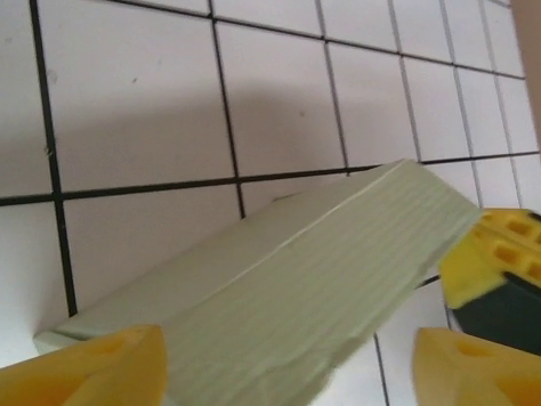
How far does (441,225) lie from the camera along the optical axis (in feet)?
0.601

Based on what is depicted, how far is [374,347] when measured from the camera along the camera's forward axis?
32.5cm

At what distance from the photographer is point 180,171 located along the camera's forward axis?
245 millimetres

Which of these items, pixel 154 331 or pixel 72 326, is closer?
pixel 154 331

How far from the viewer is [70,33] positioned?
216 mm

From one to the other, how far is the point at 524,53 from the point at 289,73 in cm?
46.3

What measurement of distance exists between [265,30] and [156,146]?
118 millimetres

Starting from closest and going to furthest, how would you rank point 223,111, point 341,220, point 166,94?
point 341,220 → point 166,94 → point 223,111

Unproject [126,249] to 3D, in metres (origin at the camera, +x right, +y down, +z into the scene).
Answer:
(-0.070, 0.022, 0.221)

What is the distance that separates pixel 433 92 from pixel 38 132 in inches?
13.84

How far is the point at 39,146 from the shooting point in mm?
202

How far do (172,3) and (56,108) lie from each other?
0.094 m

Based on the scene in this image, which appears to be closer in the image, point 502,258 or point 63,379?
point 63,379

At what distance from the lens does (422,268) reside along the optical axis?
0.163 m

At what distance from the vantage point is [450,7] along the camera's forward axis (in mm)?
473

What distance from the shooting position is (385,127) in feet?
1.208

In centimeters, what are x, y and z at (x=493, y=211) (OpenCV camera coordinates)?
(10.3, 0.4, 20.6)
